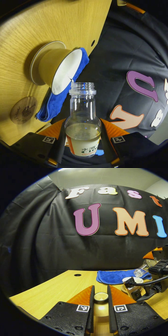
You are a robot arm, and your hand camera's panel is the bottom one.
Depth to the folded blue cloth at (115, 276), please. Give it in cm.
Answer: From the lens, the folded blue cloth at (115, 276) is about 35.9 cm away.
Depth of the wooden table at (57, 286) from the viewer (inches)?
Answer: The wooden table at (57, 286) appears at a camera distance of 12.3 in.
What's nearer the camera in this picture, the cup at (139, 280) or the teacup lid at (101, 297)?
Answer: Between the cup at (139, 280) and the teacup lid at (101, 297), the lens is nearest to the teacup lid.
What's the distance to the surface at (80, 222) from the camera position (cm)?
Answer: In this image, the depth of the surface at (80, 222) is roughly 60.3 cm.
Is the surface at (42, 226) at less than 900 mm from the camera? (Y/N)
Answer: Y
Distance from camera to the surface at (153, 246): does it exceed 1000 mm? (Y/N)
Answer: N
